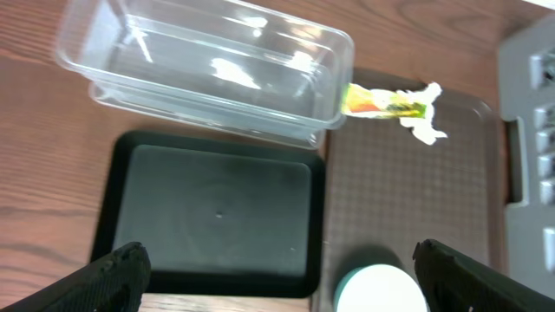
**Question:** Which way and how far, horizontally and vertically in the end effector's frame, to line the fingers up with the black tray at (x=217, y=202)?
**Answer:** left 84 millimeters; down 151 millimeters

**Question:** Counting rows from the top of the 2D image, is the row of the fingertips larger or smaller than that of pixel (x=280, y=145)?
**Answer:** larger

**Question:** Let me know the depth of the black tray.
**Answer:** approximately 381 millimeters

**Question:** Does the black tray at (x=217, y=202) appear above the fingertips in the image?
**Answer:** yes

